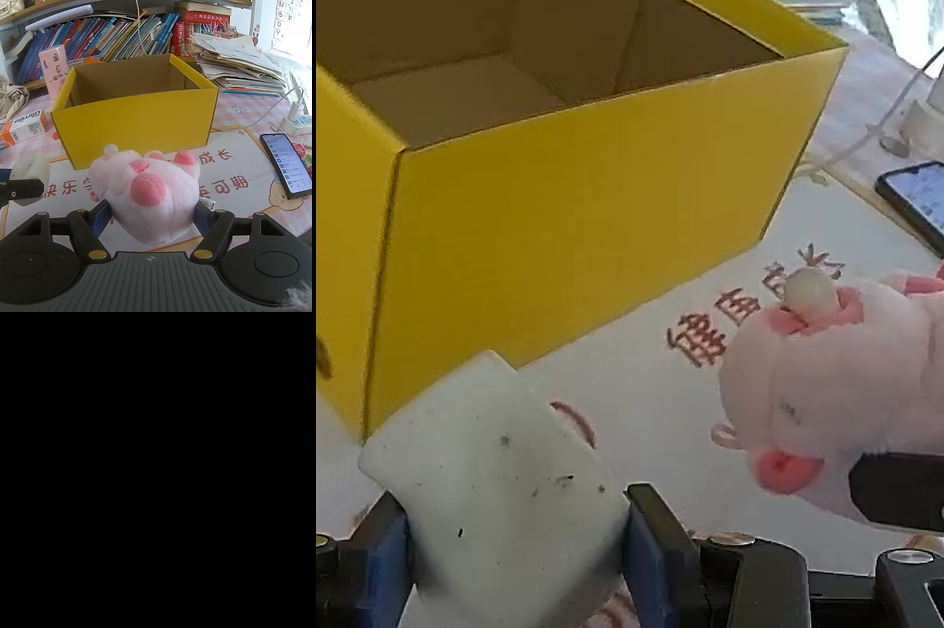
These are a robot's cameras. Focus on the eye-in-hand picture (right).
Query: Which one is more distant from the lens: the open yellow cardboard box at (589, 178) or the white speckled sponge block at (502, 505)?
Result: the open yellow cardboard box
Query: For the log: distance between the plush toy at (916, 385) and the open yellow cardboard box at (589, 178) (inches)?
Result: about 4.7 in
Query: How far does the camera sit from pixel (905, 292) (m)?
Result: about 0.214 m
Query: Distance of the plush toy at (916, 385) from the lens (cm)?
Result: about 19.5 cm
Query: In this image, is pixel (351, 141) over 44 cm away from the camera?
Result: no
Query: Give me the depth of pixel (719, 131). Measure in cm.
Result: about 29.8 cm
